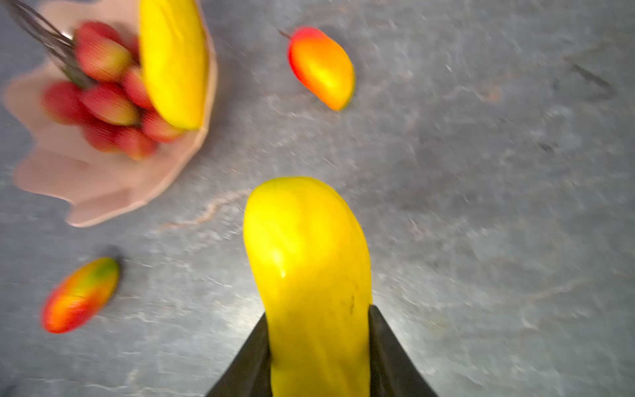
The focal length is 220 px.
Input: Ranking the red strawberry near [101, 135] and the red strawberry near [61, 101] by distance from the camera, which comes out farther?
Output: the red strawberry near [101, 135]
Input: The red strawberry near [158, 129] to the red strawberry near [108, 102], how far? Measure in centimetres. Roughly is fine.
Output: 4 centimeters
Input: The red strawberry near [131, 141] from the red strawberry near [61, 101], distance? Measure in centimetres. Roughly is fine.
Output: 6 centimeters
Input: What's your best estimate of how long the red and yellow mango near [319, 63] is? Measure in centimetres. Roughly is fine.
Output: 8 centimeters
